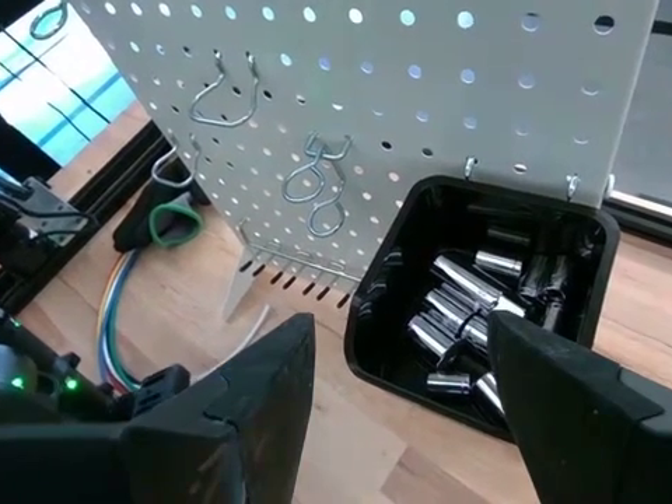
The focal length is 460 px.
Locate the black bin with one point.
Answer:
[480, 315]

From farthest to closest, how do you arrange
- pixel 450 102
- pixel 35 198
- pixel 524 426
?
pixel 35 198
pixel 450 102
pixel 524 426

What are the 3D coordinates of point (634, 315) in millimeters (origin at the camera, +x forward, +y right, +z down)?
(376, 261, 56)

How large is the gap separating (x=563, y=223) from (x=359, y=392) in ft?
0.866

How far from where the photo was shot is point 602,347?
14.65 inches

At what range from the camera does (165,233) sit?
1.925ft

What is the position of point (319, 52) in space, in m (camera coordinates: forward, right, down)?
(0.231, -0.008, -0.102)

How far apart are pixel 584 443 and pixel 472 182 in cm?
18.8

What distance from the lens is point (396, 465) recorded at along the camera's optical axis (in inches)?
14.82

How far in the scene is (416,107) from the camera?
0.746 ft

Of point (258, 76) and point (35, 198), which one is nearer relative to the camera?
point (258, 76)

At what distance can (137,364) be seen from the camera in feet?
1.690

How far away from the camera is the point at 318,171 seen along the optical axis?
1.059ft

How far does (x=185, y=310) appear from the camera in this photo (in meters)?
0.535

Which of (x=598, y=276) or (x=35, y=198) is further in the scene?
(x=35, y=198)

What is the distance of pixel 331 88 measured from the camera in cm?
24.7

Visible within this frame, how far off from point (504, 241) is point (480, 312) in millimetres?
45

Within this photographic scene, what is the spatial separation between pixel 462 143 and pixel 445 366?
115 millimetres
